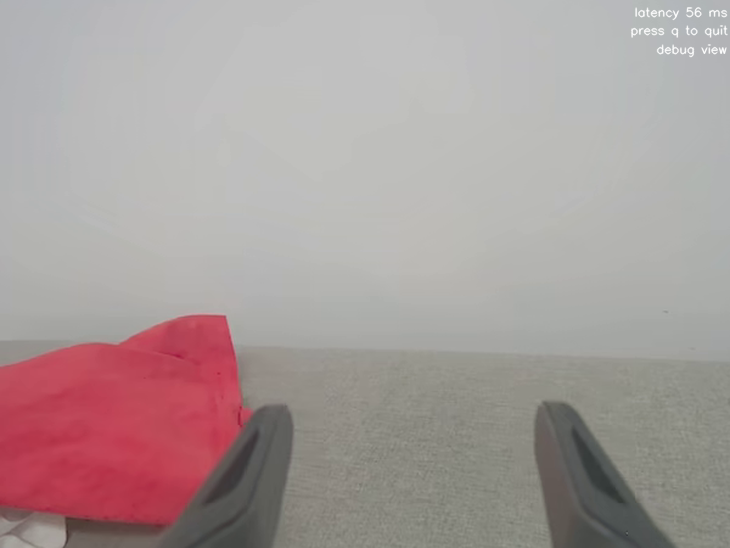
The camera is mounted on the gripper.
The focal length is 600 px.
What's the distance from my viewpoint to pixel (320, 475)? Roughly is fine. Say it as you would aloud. Thirty-three centimetres
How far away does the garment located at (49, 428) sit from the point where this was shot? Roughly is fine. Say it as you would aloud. Thirty-one centimetres
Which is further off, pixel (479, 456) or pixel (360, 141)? Pixel (360, 141)
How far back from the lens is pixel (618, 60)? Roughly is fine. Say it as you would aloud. Forty-seven centimetres
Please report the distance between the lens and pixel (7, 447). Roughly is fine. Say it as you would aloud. Thirty centimetres
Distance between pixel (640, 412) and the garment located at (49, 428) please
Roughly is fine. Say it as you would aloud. Thirty-three centimetres
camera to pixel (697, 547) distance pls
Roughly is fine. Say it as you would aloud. Twenty-five centimetres
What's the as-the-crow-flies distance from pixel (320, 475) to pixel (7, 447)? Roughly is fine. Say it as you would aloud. Sixteen centimetres
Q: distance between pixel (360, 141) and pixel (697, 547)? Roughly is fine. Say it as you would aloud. Forty-two centimetres
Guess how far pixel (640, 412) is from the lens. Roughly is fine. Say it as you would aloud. Thirty-five centimetres
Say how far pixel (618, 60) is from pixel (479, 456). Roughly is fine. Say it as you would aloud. Thirty-three centimetres
